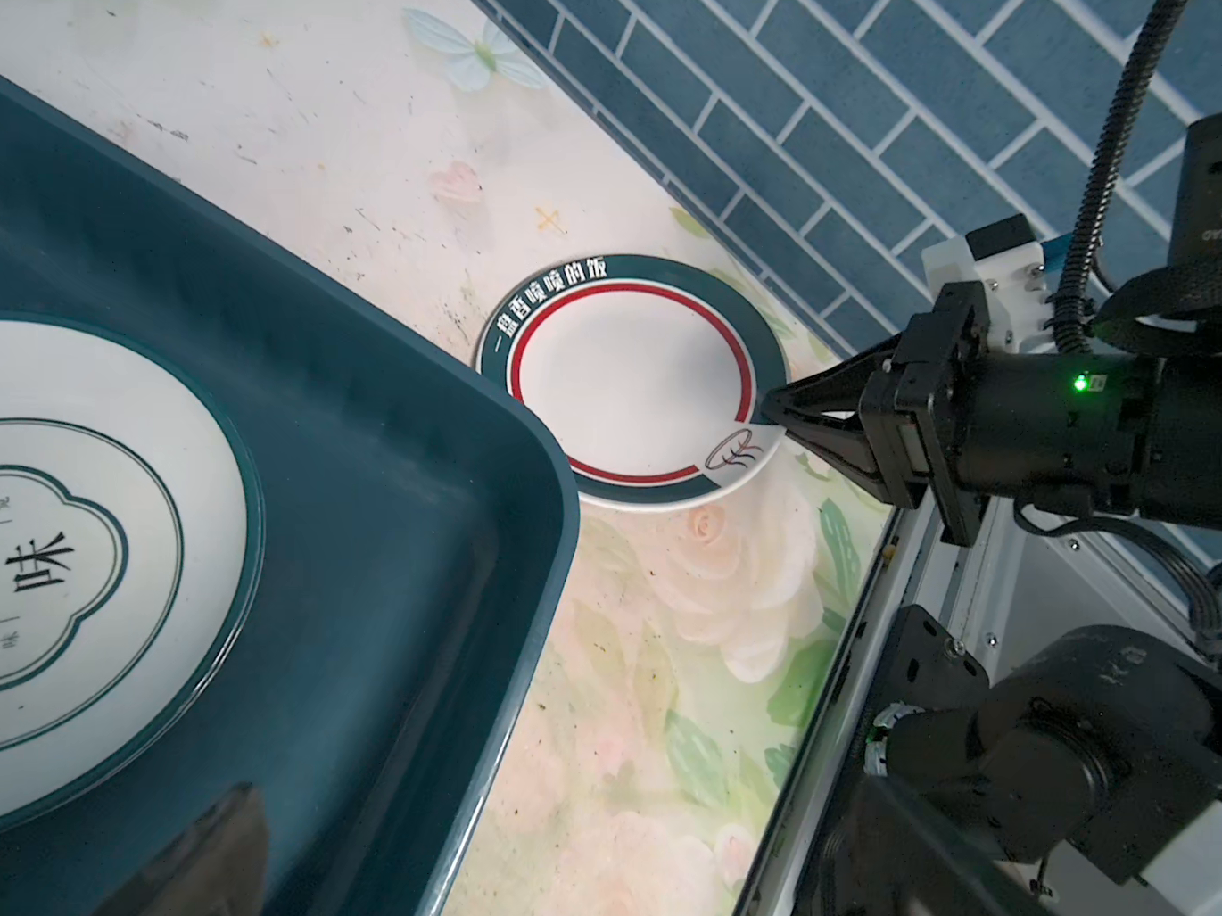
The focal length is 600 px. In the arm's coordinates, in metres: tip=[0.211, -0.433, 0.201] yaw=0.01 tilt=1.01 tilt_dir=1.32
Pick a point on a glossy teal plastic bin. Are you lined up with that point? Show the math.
Glossy teal plastic bin: at (375, 466)
Where the gripper would land if lowered vertically: (383, 807)
Error right in the picture ≈ -0.022 m
Error up in the picture ≈ 0.139 m
Picture right, in the arm's axes = (cos(yaw), sin(yaw)) = (cos(0.01), sin(0.01)) = (1.000, 0.010)
Picture up, in the arm's axes = (-sin(yaw), cos(yaw)) = (-0.010, 1.000)
Move = error right × picture right + error up × picture up = -0.022 × (1.000, 0.010) + 0.139 × (-0.010, 1.000) = (-0.023, 0.139) m
Goal = tip + move = (0.211, -0.433) + (-0.023, 0.139) = (0.188, -0.294) m
Distance to move = √((-0.023)² + 0.139²) = 0.141 m
Lined up (within 0.02 m)? 0.141 ≥ 0.02, so no
